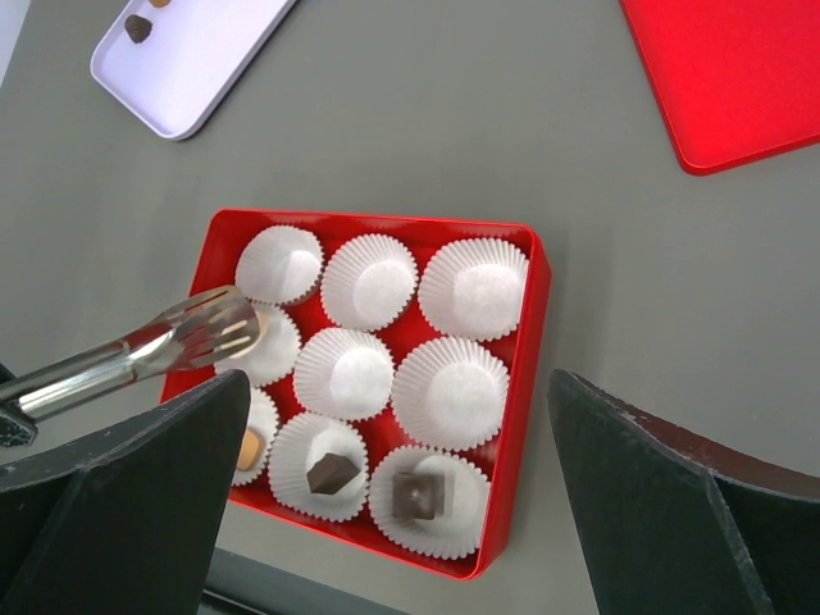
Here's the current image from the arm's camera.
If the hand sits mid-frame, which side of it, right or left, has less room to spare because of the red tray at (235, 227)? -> left
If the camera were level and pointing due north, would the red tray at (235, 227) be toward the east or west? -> west
